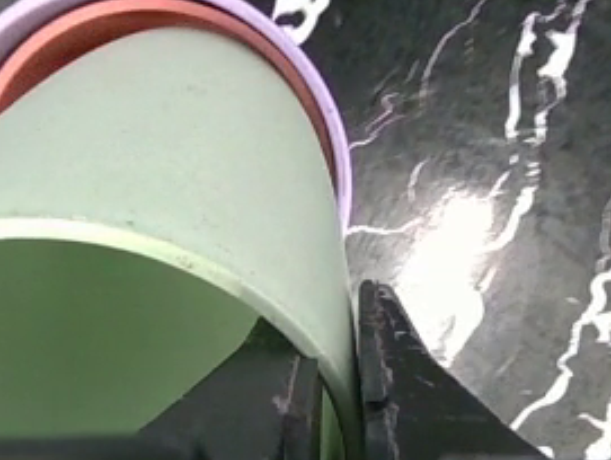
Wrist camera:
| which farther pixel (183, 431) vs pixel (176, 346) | Pixel (176, 346) |
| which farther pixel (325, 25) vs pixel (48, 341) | Pixel (325, 25) |
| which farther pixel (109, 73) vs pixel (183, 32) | Pixel (183, 32) |
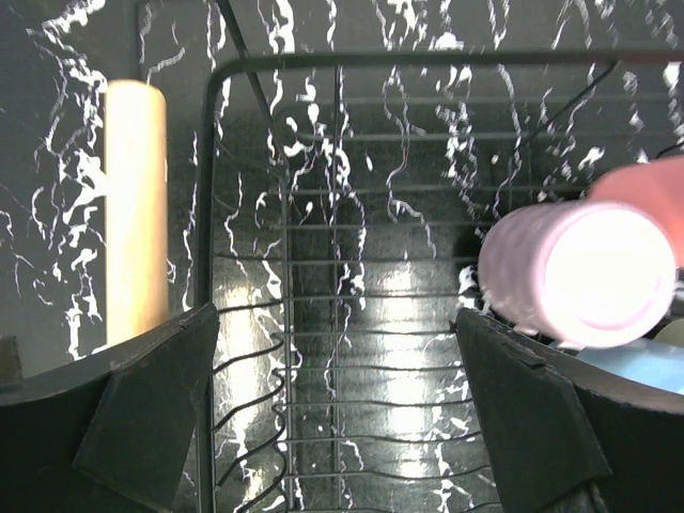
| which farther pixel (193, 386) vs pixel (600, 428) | Pixel (193, 386) |
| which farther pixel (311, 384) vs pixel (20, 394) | Pixel (311, 384) |
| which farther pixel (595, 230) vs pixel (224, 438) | Pixel (224, 438) |
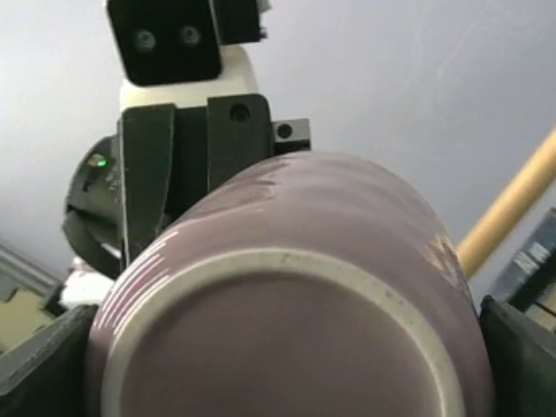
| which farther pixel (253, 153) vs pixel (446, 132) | Pixel (446, 132) |
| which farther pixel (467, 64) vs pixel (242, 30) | Pixel (467, 64) |
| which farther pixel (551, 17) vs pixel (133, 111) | Pixel (551, 17) |
